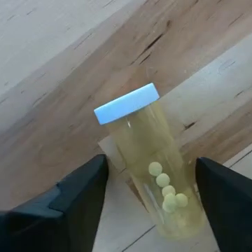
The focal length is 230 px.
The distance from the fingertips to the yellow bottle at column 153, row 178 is 2 centimetres.
